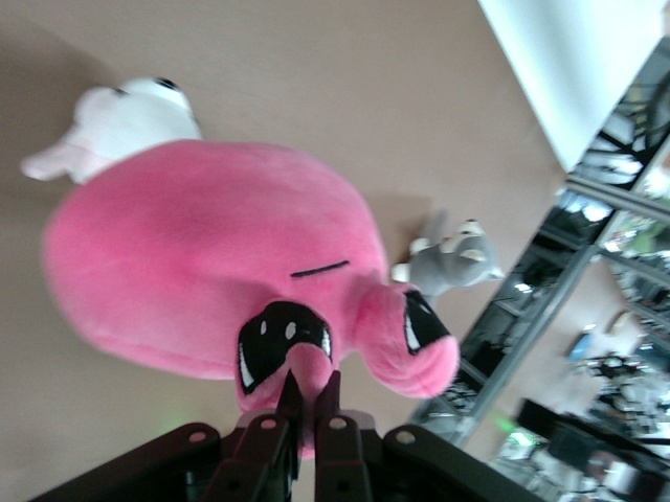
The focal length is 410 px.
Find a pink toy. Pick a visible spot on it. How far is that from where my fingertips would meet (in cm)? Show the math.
Where the fingertips would meet: at (312, 408), depth ≈ 16.4 cm
Pink toy: at (205, 260), depth ≈ 18.3 cm
Forward = object depth − fingertip depth = 18.3 − 16.4 = 1.9 cm
Right of the fingertips ≈ -5.0 cm
Down from the fingertips ≈ -6.0 cm
Distance = √(forward² + right² + down²) = √(1.9² + (-5.0)² + (-6.0)²) = 8.0 cm
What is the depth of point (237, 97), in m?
0.514
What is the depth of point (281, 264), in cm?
19.5
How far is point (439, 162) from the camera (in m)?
0.812
